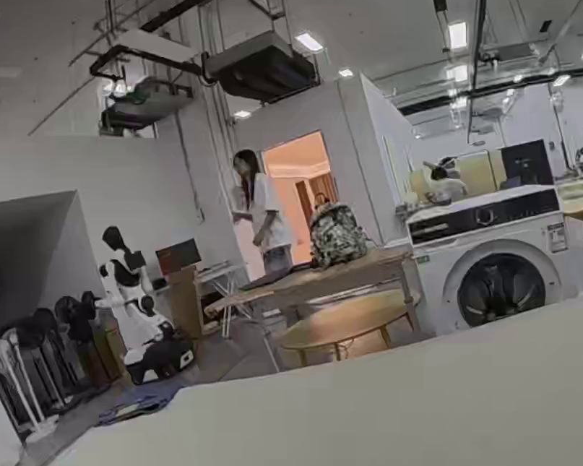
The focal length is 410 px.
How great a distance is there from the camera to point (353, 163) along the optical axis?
21.684 ft

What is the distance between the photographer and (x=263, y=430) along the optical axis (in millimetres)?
833

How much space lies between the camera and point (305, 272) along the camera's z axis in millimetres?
1933

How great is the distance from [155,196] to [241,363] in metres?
3.722

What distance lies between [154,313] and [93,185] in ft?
7.747

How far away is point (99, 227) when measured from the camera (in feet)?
17.436

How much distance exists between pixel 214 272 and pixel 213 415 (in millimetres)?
5136

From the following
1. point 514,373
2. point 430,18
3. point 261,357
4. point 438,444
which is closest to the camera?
point 438,444

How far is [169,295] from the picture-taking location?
5697mm

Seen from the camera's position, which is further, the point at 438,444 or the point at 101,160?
the point at 101,160

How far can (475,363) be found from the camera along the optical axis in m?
0.775

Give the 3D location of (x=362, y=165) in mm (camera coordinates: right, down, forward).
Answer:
(1095, -1087, 6566)

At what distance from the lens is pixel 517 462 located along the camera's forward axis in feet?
1.394

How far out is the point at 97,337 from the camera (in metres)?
4.765

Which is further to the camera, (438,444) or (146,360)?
(146,360)

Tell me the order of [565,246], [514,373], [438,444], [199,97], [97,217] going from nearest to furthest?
[438,444]
[514,373]
[565,246]
[97,217]
[199,97]

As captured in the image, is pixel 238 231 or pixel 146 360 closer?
pixel 146 360

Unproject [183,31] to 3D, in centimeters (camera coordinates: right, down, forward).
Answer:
(-198.4, -323.4, 633.4)

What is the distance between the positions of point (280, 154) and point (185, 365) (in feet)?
13.928

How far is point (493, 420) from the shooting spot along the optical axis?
0.546 m

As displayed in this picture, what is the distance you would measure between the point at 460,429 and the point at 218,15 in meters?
7.524

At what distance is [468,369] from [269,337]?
1482mm

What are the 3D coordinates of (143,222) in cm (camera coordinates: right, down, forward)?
(-222.0, -20.9, 604.3)
